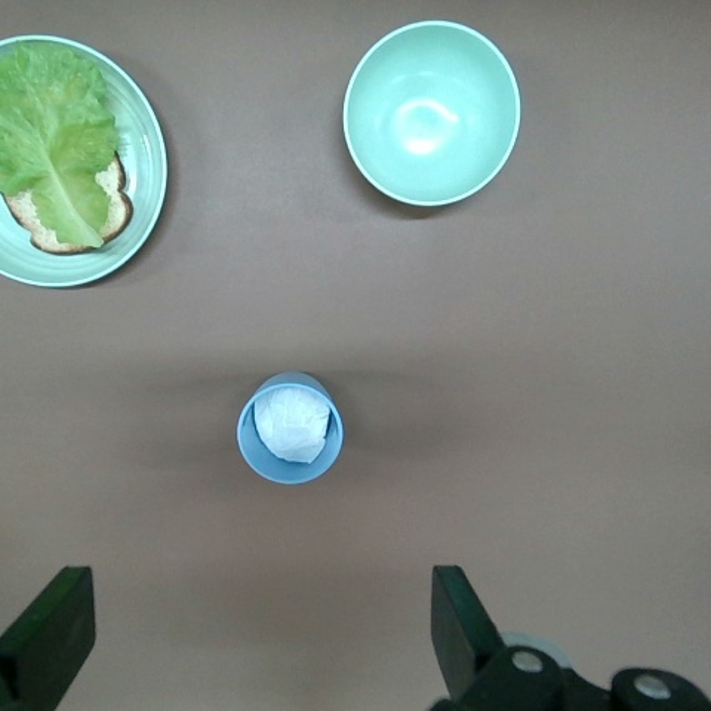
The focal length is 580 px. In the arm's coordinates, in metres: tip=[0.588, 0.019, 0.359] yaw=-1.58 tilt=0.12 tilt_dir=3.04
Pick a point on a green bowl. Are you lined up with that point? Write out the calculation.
Green bowl: pixel (433, 95)
Going straight down, the gripper lands at: (293, 349)
Gap right in the image ~ 0.118 m
Gap up in the image ~ 0.211 m
Image right, in the arm's axes = (cos(yaw), sin(yaw)) = (cos(-1.58), sin(-1.58)) = (-0.009, -1.000)
Image up, in the arm's axes = (-sin(yaw), cos(yaw)) = (1.000, -0.009)
Move = gap right * image right + gap up * image up = 0.118 * (-0.009, -1.000) + 0.211 * (1.000, -0.009) = (0.210, -0.120) m
Goal = tip + move = (0.588, 0.019) + (0.210, -0.120) = (0.798, -0.101) m
Length of the move = sqrt(0.210**2 + (-0.120)**2) = 0.242 m
Lined up (within 0.02 m)? 0.242 >= 0.02, so no
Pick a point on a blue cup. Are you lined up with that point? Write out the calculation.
Blue cup: pixel (264, 462)
Going straight down, the gripper lands at: (293, 349)
Gap right in the image ~ -0.024 m
Gap up in the image ~ -0.082 m
Image right, in the arm's axes = (cos(yaw), sin(yaw)) = (cos(-1.58), sin(-1.58)) = (-0.009, -1.000)
Image up, in the arm's axes = (-sin(yaw), cos(yaw)) = (1.000, -0.009)
Move = gap right * image right + gap up * image up = -0.024 * (-0.009, -1.000) + (-0.082) * (1.000, -0.009) = (-0.082, 0.025) m
Goal = tip + move = (0.588, 0.019) + (-0.082, 0.025) = (0.506, 0.044) m
Length of the move = sqrt((-0.082)**2 + 0.025**2) = 0.086 m
Lined up (within 0.02 m)? 0.086 >= 0.02, so no
